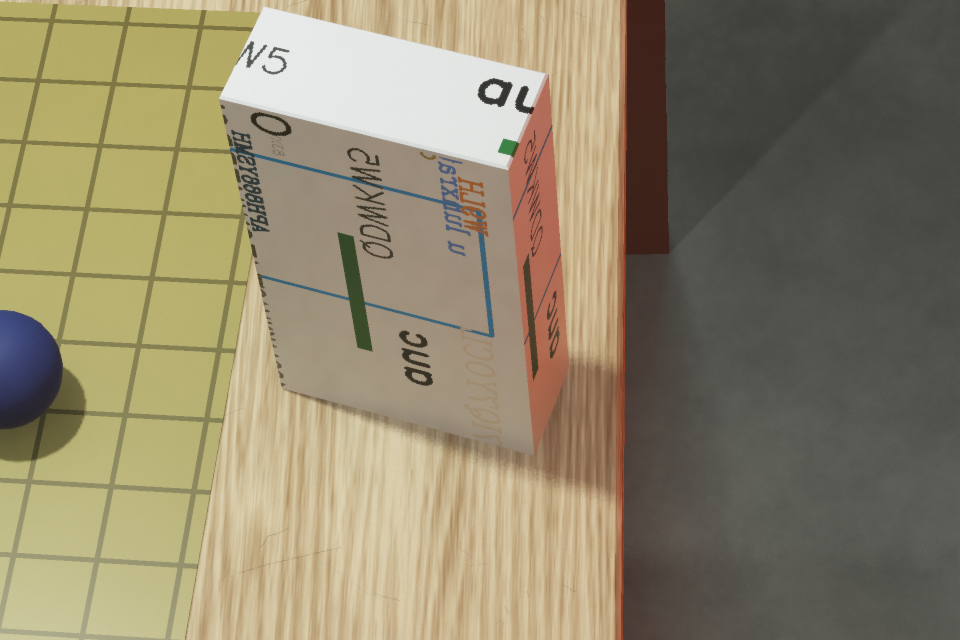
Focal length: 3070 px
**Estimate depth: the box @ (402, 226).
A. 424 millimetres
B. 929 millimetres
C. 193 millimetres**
B.

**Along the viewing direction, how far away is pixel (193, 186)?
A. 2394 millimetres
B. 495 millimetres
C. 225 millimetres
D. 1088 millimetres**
D.

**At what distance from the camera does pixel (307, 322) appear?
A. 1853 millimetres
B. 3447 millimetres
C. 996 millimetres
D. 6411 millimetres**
C.

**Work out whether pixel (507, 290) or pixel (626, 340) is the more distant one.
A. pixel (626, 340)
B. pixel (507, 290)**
A.

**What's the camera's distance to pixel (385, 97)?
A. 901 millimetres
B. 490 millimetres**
A.

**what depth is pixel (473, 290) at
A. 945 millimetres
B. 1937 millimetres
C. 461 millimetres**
A.

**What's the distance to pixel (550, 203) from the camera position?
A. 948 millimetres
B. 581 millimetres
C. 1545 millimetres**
A.

